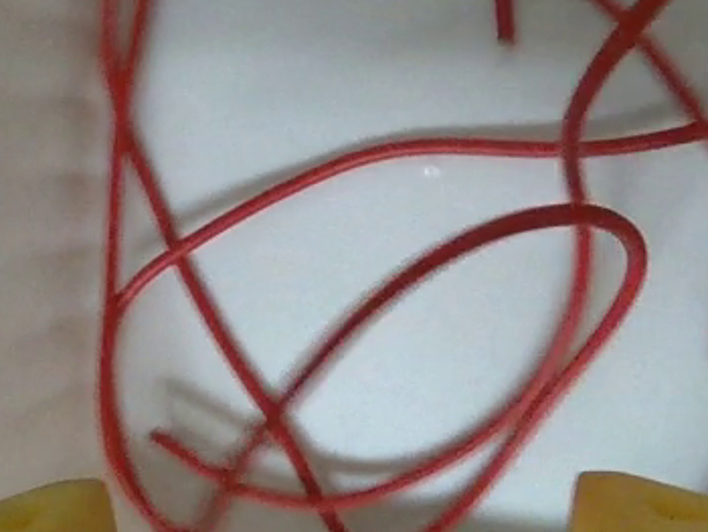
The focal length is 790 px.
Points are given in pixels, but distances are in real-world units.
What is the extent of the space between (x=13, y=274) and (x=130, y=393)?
1.70 inches

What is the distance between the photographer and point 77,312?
17.1cm

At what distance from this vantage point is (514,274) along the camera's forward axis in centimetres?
15.8

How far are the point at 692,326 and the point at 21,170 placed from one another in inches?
5.17

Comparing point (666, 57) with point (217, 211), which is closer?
point (666, 57)

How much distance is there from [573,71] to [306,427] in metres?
0.093

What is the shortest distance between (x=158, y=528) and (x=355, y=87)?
4.26 inches

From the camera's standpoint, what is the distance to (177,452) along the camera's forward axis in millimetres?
178

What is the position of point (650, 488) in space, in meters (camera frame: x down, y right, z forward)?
(0.024, 0.031, 0.086)

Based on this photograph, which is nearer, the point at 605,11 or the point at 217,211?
the point at 605,11

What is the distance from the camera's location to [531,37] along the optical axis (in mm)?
149

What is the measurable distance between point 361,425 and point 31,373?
0.227 feet

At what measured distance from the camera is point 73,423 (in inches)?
6.88

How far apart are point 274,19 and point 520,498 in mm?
111

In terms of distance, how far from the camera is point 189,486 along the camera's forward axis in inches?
7.16

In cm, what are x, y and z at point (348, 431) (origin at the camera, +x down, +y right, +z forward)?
(3.6, -0.1, 17.3)

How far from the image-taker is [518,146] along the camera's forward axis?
0.499 ft

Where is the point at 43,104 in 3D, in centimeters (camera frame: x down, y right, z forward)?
(-3.2, -6.1, 15.1)

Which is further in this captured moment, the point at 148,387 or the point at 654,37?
the point at 148,387

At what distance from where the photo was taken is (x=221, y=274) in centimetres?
17.3

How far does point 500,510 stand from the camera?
168 mm
